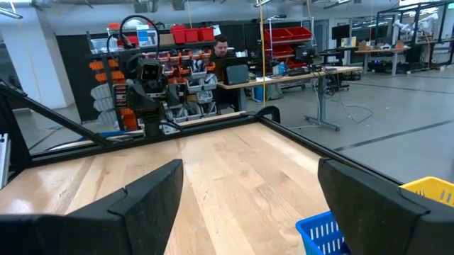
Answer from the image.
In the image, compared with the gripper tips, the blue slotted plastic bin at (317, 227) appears lower.
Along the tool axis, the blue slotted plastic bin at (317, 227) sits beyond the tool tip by 11.0 cm.
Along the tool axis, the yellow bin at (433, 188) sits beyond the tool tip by 16.4 cm.
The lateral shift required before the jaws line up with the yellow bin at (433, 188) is 26.6 cm right.
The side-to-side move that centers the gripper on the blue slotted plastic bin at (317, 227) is 9.2 cm right.
